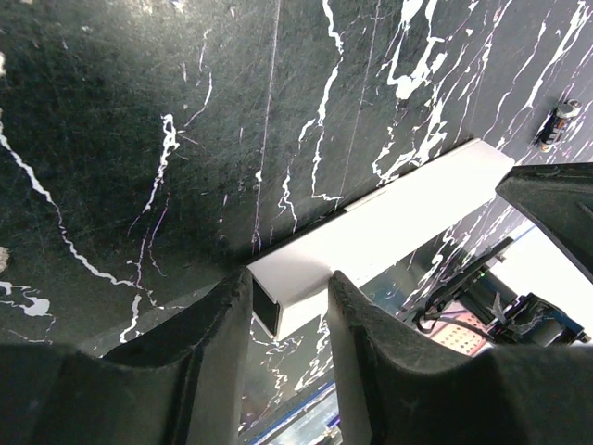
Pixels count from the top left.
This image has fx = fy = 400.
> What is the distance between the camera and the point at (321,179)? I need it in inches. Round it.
About 6 in
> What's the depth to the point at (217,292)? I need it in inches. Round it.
About 4 in
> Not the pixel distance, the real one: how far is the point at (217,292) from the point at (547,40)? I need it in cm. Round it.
About 20 cm
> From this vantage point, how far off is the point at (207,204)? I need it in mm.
About 116 mm
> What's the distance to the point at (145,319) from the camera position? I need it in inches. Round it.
About 5 in
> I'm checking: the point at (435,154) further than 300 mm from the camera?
Nope
